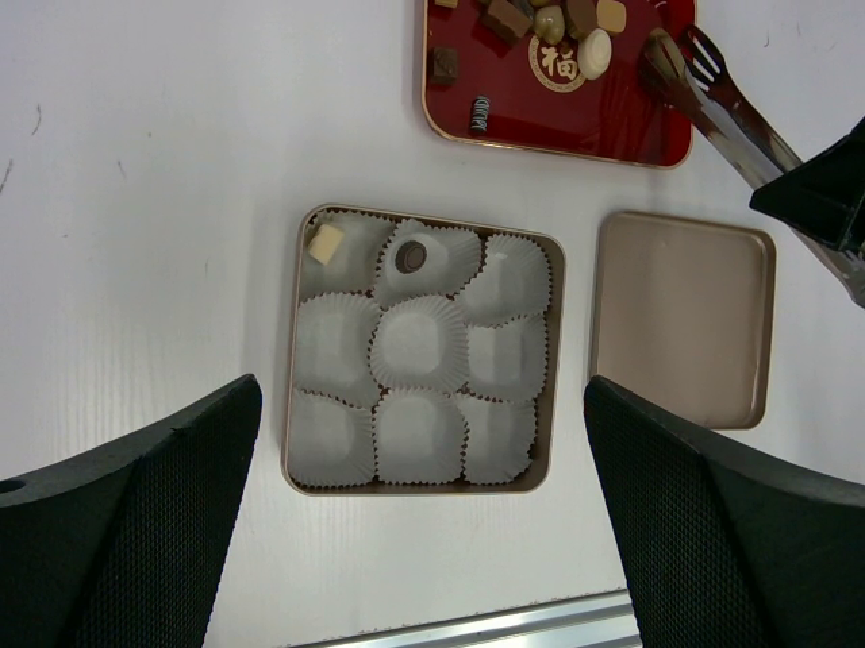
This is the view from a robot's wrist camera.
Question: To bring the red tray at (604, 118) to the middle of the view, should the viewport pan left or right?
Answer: right

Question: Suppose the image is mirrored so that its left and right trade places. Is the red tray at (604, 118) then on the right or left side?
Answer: left

